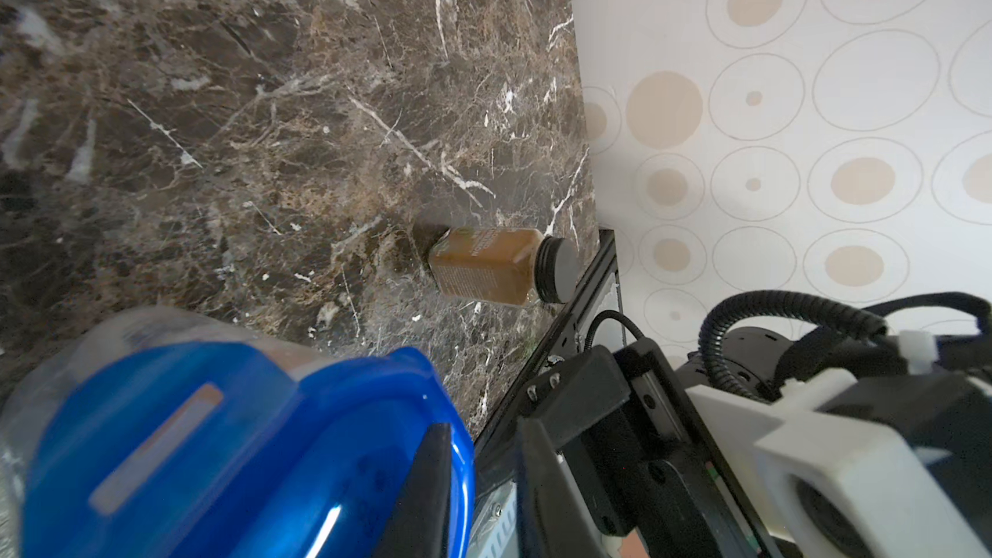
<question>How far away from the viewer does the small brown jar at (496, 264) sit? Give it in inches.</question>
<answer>around 10.6 in</answer>
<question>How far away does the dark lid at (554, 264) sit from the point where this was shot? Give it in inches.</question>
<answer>around 9.8 in</answer>
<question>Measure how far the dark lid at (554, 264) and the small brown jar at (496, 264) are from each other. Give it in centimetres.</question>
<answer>around 4.1 cm</answer>
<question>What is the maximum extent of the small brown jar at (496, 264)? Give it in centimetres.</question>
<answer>around 11.2 cm</answer>
